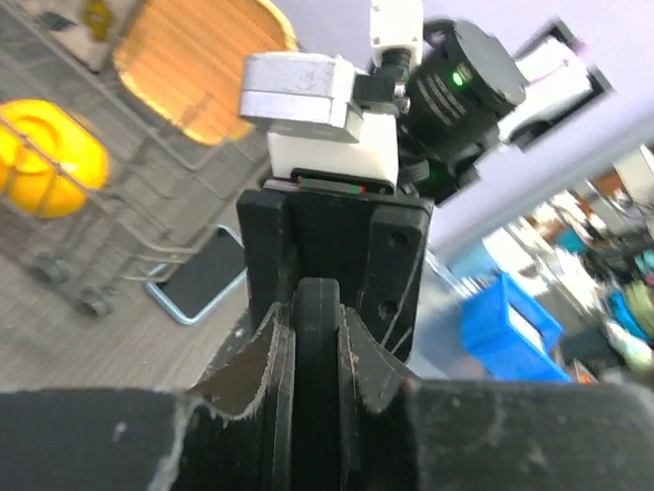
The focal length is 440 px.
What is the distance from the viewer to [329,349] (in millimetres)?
113

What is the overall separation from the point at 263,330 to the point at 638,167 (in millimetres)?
1023

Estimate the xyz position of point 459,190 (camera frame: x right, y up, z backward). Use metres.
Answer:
(0.096, 0.039, -0.316)

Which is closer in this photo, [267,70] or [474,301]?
[267,70]

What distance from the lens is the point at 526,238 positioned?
1.354 metres

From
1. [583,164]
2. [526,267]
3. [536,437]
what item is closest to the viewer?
[536,437]

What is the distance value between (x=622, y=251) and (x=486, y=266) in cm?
67.2

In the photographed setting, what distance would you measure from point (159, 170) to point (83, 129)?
18.9 cm

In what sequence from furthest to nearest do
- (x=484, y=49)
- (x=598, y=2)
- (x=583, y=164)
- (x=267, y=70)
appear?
(x=583, y=164) > (x=598, y=2) > (x=484, y=49) > (x=267, y=70)

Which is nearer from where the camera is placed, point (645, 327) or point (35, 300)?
point (35, 300)

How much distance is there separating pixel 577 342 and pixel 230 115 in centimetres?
405.9

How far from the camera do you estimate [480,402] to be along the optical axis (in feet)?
0.109

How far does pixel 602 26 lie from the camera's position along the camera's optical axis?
663 millimetres

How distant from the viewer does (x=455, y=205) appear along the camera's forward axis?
2.957 ft

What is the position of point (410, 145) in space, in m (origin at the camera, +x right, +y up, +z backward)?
(0.047, 0.056, -0.247)

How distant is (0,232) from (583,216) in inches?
60.07

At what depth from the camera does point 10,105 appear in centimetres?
37.3

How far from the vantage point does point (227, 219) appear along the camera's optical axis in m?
0.620

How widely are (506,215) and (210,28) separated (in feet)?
2.053

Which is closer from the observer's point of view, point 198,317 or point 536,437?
point 536,437

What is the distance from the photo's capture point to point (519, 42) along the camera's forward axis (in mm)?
712

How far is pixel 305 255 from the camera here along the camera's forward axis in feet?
0.730

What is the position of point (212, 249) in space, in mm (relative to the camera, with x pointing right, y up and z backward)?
(-149, -6, -568)
